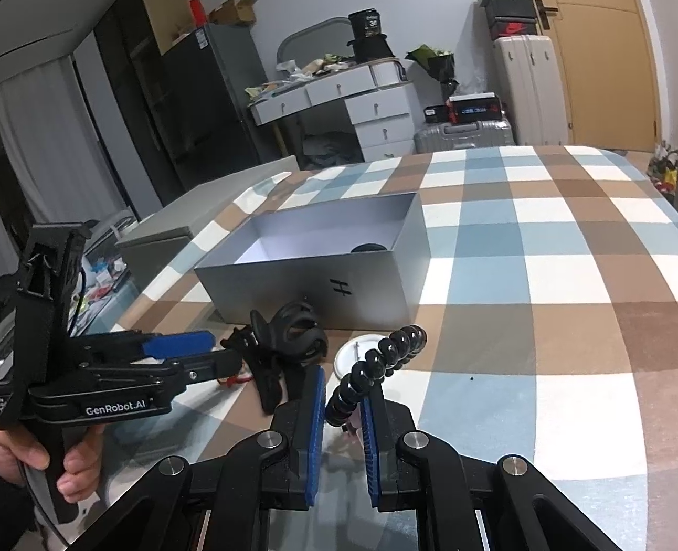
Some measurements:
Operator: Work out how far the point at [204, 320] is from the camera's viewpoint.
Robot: 31.8 cm.
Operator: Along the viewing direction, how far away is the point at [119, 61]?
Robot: That's 185.1 cm.
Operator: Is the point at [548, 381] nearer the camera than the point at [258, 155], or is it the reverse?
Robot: The point at [548, 381] is nearer the lens.
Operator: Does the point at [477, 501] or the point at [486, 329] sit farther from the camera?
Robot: Farther: the point at [486, 329]
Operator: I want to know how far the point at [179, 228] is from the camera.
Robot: I'd say 53.0 cm.
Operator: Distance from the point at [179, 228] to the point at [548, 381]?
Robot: Somewhere around 57.5 cm.
